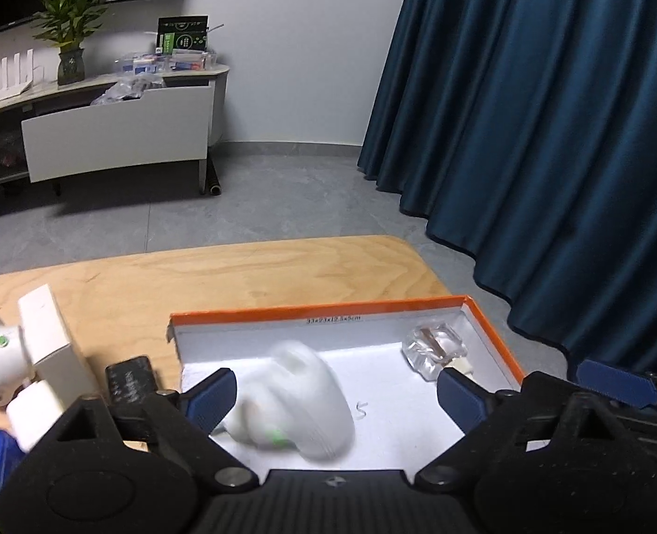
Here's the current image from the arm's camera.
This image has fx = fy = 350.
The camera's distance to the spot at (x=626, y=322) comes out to 61 cm.
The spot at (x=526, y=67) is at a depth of 76 cm.
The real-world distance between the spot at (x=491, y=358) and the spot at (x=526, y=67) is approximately 94 cm.
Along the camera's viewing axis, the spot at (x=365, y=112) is 150 cm out.
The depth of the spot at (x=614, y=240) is 63 cm.
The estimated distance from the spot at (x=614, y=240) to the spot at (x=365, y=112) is 119 cm.
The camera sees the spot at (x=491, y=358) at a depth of 23 cm.
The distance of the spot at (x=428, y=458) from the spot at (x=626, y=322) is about 78 cm.
